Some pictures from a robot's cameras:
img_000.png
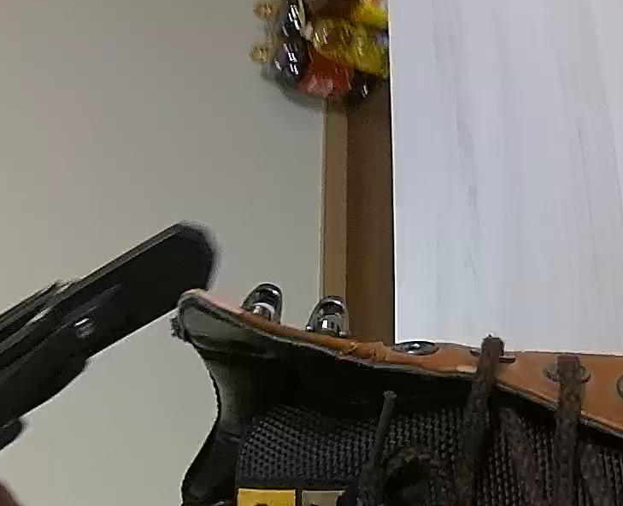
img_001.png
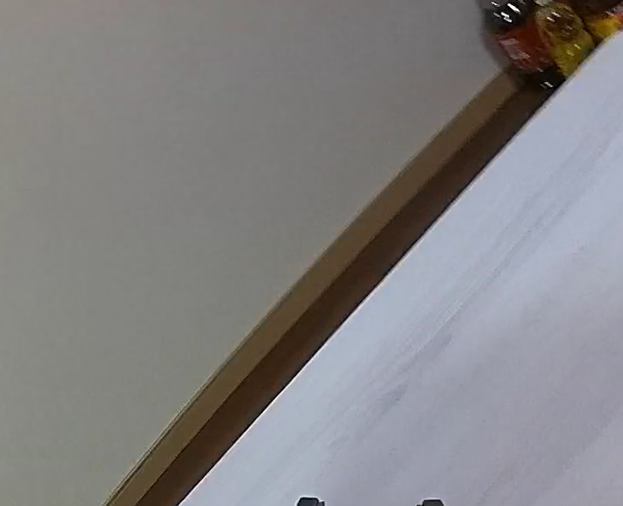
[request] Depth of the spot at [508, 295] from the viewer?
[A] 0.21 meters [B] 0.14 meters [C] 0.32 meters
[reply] [C]
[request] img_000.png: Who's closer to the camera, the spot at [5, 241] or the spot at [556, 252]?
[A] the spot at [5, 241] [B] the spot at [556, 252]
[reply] [B]
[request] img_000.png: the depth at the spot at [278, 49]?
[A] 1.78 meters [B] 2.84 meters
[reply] [A]
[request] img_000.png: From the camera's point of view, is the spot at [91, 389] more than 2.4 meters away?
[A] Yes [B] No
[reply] [B]
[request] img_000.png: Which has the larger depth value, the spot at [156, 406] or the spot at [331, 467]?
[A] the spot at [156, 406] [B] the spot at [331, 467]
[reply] [A]
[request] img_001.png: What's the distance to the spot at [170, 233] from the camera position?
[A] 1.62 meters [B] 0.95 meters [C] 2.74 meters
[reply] [A]
